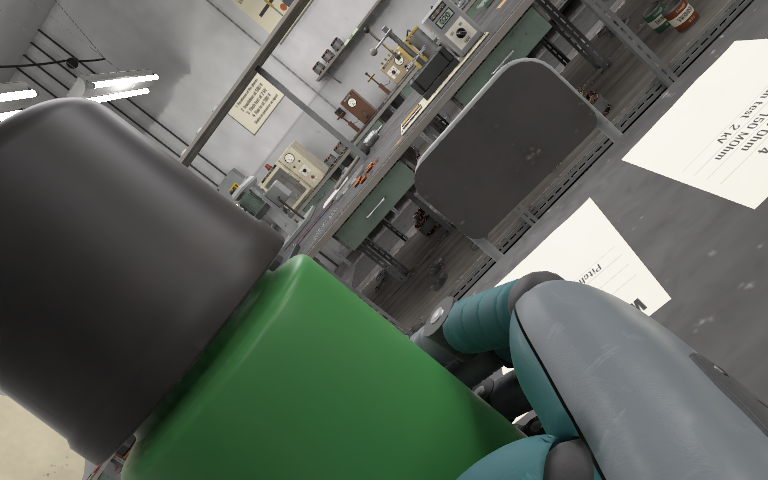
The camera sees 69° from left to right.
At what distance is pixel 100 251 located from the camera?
0.12 m

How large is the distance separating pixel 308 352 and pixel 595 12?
227.9 centimetres

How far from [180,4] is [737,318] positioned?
624.3 cm

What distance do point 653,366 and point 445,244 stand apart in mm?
2900

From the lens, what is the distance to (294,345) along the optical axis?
0.13 m

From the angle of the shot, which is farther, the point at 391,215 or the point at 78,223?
the point at 391,215

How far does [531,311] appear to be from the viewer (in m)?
0.12

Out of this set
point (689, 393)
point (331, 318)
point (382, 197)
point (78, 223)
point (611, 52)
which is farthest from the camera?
point (611, 52)

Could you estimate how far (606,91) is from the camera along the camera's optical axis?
2.52 metres

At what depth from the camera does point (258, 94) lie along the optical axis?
588.4 centimetres

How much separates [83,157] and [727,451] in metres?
0.13

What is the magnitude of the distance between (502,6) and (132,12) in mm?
4622

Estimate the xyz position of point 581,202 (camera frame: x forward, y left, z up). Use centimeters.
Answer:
(57.7, -20.4, 3.9)

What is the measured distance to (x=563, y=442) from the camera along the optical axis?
9.8 cm

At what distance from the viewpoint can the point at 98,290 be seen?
0.12 m

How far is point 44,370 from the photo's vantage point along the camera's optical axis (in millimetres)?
118

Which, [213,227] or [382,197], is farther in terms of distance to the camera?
[382,197]

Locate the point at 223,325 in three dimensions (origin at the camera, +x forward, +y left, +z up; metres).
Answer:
(0.124, 0.035, -0.019)

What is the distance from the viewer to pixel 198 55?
5.78 m

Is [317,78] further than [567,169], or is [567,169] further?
[317,78]

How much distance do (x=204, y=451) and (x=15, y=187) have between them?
6.8 cm

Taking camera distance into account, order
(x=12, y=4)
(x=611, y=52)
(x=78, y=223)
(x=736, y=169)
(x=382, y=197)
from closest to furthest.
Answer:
(x=78, y=223), (x=736, y=169), (x=382, y=197), (x=611, y=52), (x=12, y=4)

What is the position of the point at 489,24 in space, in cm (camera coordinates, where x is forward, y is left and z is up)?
(239.3, -45.1, 92.1)
